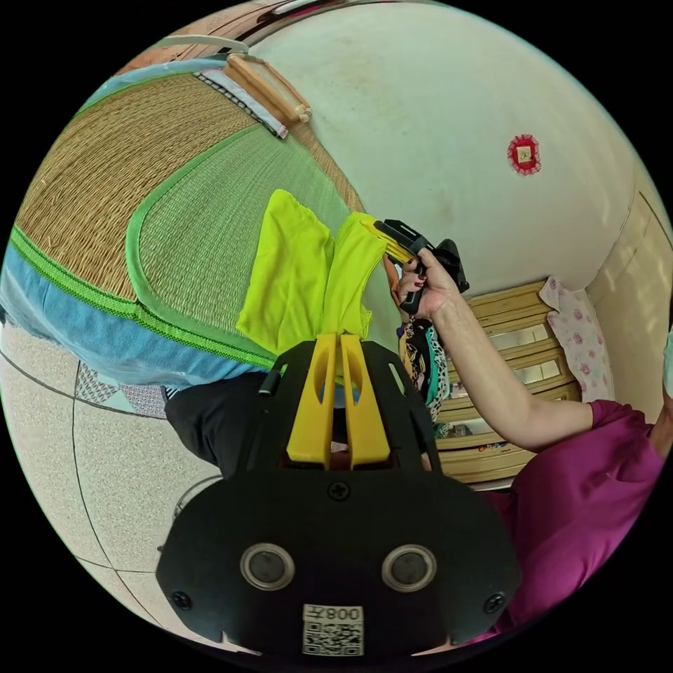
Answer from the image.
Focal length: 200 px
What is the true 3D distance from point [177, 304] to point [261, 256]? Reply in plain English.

Taking depth into account, point [177, 304] and point [261, 256] are 154 millimeters apart.

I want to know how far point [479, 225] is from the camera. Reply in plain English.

As far as I can tell, point [479, 225] is 1066 millimeters from the camera.

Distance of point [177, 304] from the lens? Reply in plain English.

The camera depth at point [177, 304] is 163 millimeters.

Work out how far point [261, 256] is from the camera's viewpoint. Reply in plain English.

The distance from the camera to point [261, 256] is 275 millimeters.

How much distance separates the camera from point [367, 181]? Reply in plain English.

The depth of point [367, 181] is 920 millimeters.

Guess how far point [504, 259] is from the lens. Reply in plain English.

The distance between the lens and point [504, 259] is 1319 millimeters.

